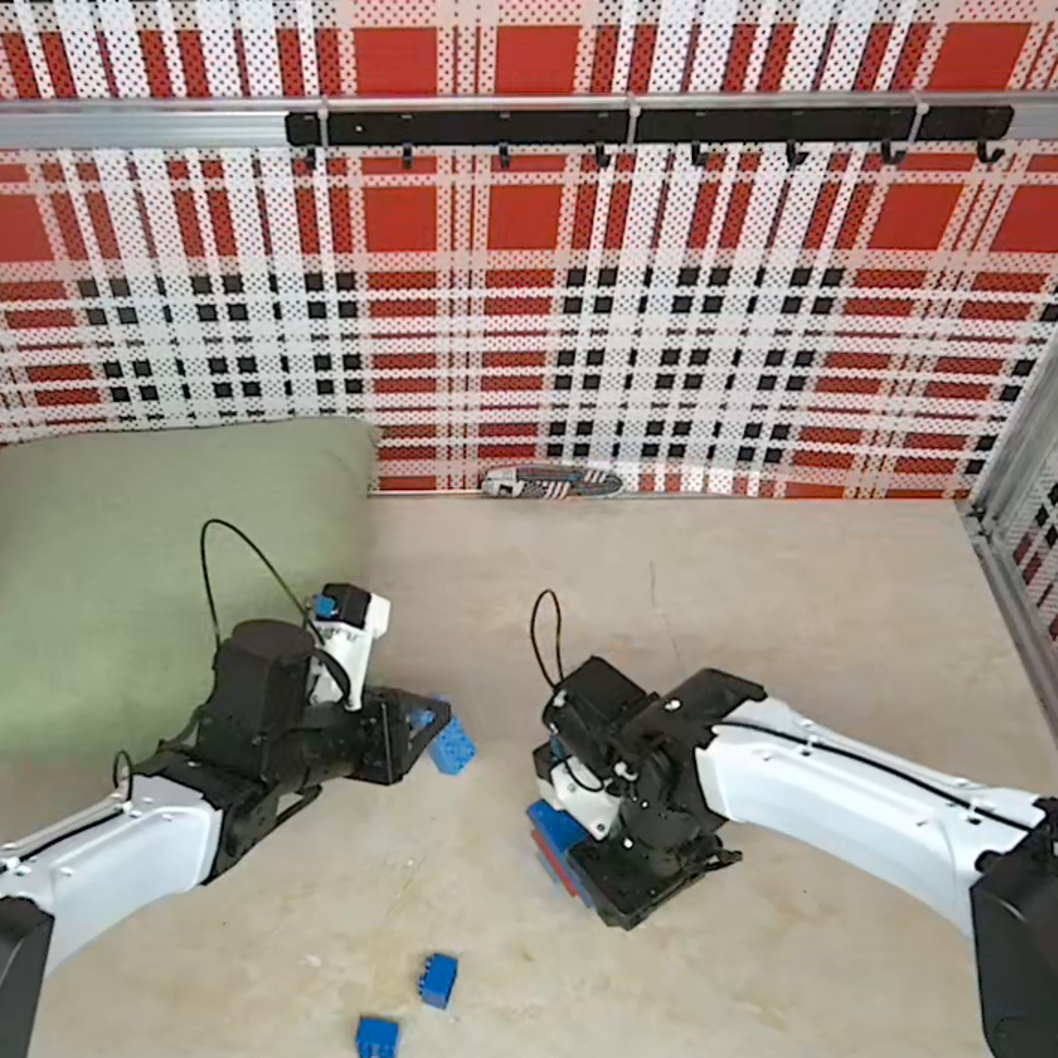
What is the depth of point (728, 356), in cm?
114.9
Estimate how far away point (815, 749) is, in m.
0.59
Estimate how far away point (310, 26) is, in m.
0.88
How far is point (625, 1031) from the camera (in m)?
0.87
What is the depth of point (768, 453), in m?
1.25
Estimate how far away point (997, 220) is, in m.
1.01
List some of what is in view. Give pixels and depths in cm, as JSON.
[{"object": "black hook rail", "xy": [308, 127], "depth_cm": 89.7}, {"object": "flag print rolled pouch", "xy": [510, 478], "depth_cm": 123.4}]
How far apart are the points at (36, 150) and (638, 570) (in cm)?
71.2
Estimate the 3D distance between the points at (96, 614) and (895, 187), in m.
0.81
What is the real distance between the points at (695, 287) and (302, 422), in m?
0.44
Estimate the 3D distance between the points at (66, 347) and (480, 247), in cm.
43.5
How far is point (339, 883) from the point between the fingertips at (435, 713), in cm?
18.3
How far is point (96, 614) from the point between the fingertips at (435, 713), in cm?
32.4
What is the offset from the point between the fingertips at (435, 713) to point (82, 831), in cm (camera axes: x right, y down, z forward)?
-18.6, 3.2, -31.8
